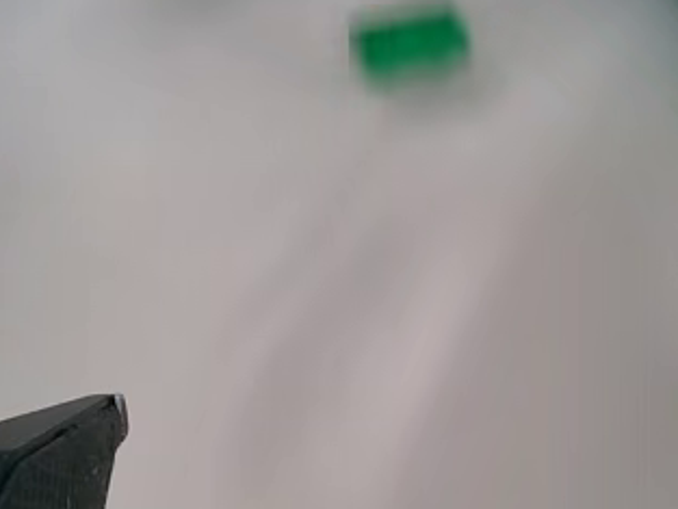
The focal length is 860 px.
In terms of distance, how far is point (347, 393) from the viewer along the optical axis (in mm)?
210

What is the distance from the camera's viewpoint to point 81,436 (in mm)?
89

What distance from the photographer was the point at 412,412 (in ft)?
0.67

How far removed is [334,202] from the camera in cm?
25.2

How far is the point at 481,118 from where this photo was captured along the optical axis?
0.879 feet

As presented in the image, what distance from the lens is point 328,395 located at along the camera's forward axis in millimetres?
211
